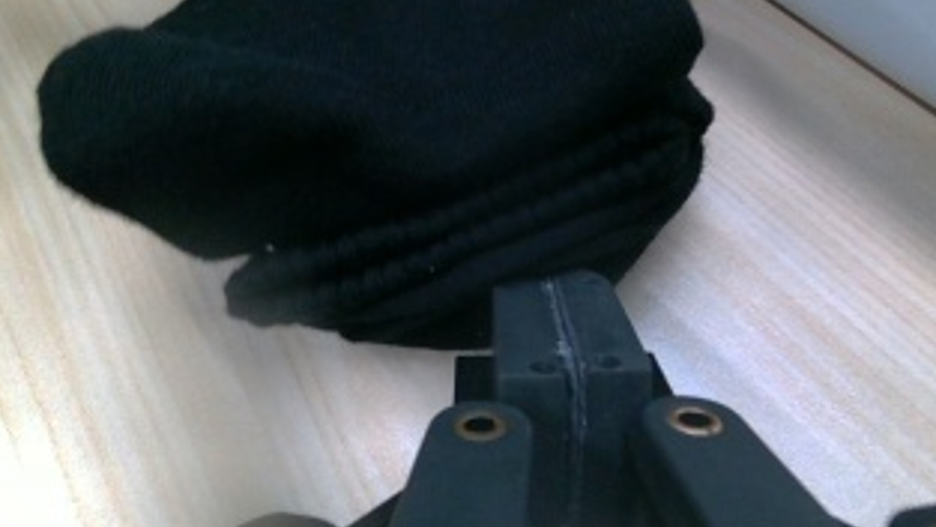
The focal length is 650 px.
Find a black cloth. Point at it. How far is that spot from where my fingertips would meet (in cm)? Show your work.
Where the fingertips would meet: at (540, 318), depth ≈ 11.2 cm
Black cloth: at (405, 118), depth ≈ 8.9 cm
Ahead = object depth − fingertip depth = 8.9 − 11.2 = -2.3 cm
Right of the fingertips ≈ -2.0 cm
Down from the fingertips ≈ -2.9 cm
Distance = √(ahead² + right² + down²) = √((-2.3)² + (-2.0)² + (-2.9)²) = 4.2 cm
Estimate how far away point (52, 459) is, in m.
0.114
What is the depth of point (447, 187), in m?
0.089
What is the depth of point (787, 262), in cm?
12.1
